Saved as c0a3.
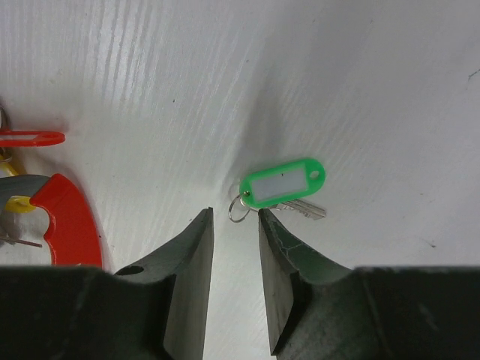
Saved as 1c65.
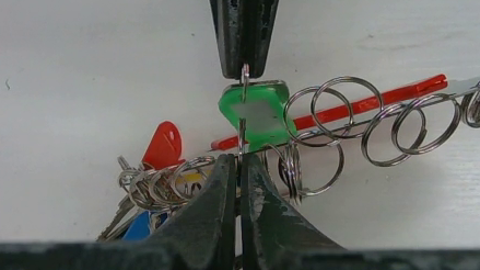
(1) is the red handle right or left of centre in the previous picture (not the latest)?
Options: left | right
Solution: left
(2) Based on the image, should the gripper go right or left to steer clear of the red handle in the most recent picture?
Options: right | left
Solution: left
